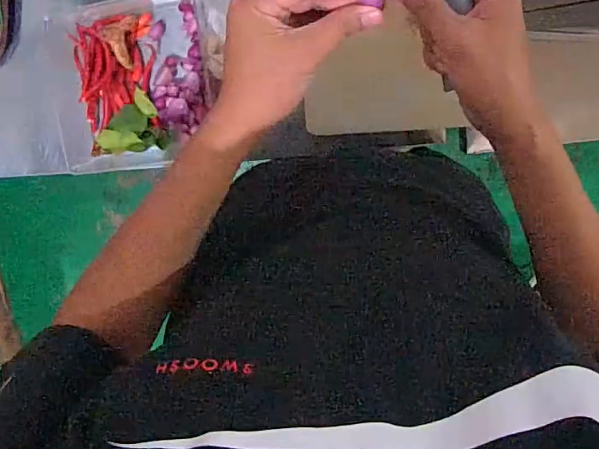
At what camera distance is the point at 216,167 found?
1.190 feet

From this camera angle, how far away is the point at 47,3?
59.5 centimetres

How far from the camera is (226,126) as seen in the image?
348 mm

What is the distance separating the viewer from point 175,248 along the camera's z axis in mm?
388

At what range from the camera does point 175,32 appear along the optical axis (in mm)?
609

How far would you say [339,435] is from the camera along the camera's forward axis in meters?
0.218

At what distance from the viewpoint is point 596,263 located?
34.4cm
